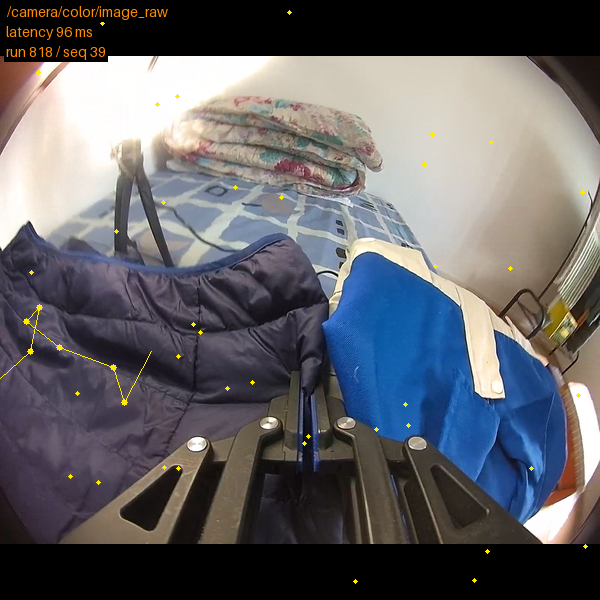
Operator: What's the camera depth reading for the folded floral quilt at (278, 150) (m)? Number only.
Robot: 0.591
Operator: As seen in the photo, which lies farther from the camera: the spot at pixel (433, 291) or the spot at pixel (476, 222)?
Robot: spot at pixel (476, 222)
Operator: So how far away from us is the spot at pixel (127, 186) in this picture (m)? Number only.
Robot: 0.175
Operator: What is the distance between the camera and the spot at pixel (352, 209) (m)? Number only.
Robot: 0.721
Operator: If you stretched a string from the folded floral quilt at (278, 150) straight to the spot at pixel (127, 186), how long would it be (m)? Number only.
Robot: 0.571
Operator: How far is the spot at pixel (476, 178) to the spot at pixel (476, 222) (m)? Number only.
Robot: 0.277
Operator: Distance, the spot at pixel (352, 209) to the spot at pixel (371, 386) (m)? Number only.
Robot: 0.756
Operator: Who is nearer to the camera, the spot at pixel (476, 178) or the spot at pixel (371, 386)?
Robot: spot at pixel (371, 386)
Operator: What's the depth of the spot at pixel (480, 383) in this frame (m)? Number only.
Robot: 0.143
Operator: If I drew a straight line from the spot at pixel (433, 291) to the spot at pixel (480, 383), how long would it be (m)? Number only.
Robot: 0.091
